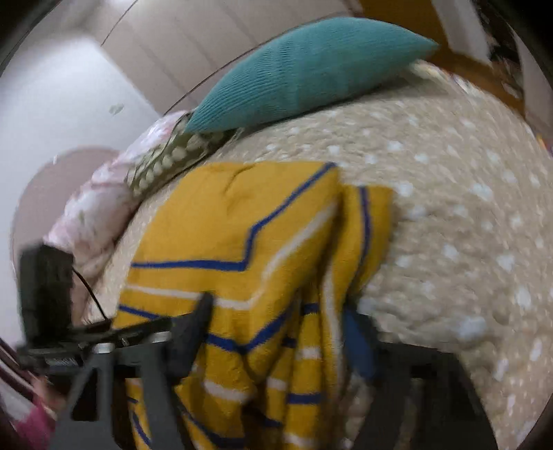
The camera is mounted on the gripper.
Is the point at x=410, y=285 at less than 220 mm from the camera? yes
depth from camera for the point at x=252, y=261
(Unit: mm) 111 mm
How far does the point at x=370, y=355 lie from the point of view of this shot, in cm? 6.6 cm
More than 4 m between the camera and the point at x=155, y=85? no
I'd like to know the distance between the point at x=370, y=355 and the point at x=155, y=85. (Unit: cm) 245.0 cm
